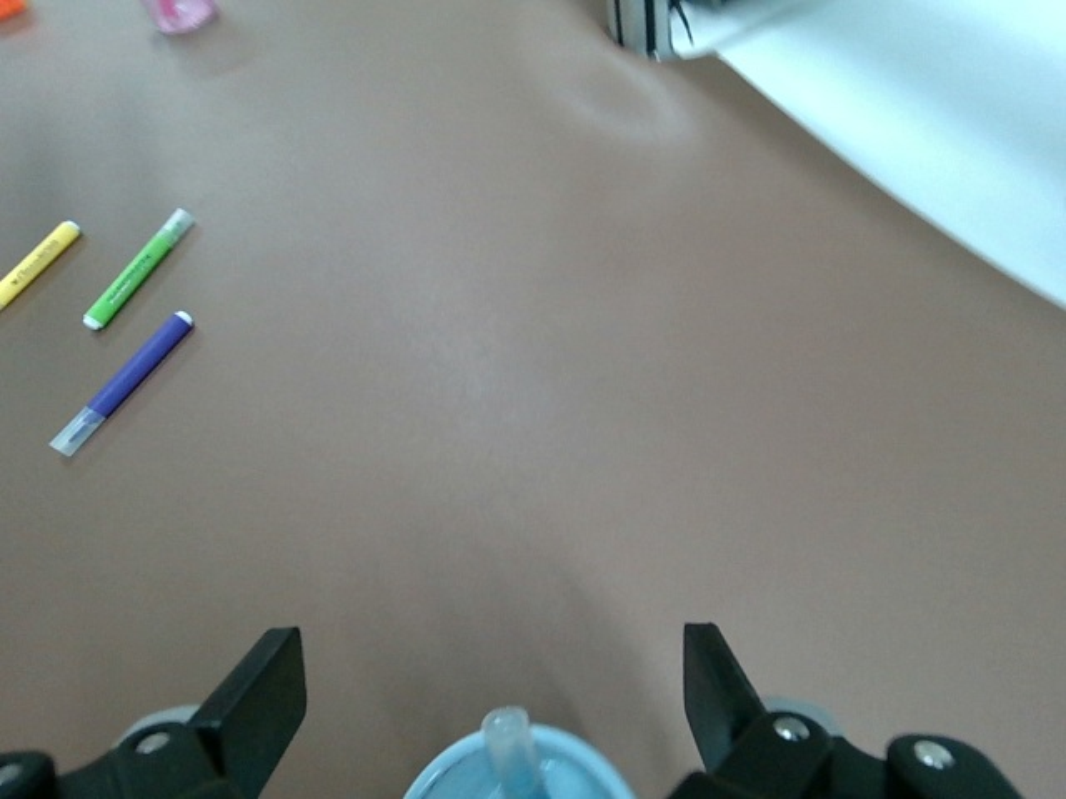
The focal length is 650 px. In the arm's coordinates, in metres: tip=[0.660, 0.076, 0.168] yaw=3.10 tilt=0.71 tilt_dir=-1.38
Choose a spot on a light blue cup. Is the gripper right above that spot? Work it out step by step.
Light blue cup: at (508, 761)
Going straight down, the gripper lands at: (583, 718)
Gap right in the picture ≈ -0.015 m
Gap up in the picture ≈ -0.024 m
Picture right, in the arm's axes = (cos(yaw), sin(yaw)) = (cos(3.10), sin(3.10)) = (-0.999, 0.042)
Picture up, in the arm's axes = (-sin(yaw), cos(yaw)) = (-0.042, -0.999)
Move = gap right * picture right + gap up * picture up = -0.015 * (-0.999, 0.042) + (-0.024) * (-0.042, -0.999) = (0.016, 0.023) m
Target = tip + move = (0.660, 0.076) + (0.016, 0.023) = (0.676, 0.099) m
Distance to move = sqrt(0.016^2 + 0.023^2) = 0.028 m
Lined up (within 0.02 m)? 0.028 >= 0.02, so no
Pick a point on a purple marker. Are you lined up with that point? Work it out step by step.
Purple marker: at (175, 328)
Going straight down, the gripper lands at: (583, 718)
Gap right in the picture ≈ -0.300 m
Gap up in the picture ≈ 0.281 m
Picture right, in the arm's axes = (cos(yaw), sin(yaw)) = (cos(3.10), sin(3.10)) = (-0.999, 0.042)
Picture up, in the arm's axes = (-sin(yaw), cos(yaw)) = (-0.042, -0.999)
Move = gap right * picture right + gap up * picture up = -0.300 * (-0.999, 0.042) + 0.281 * (-0.042, -0.999) = (0.288, -0.293) m
Target = tip + move = (0.660, 0.076) + (0.288, -0.293) = (0.948, -0.217) m
Distance to move = sqrt(0.288^2 + (-0.293)^2) = 0.411 m
Lined up (within 0.02 m)? 0.411 >= 0.02, so no
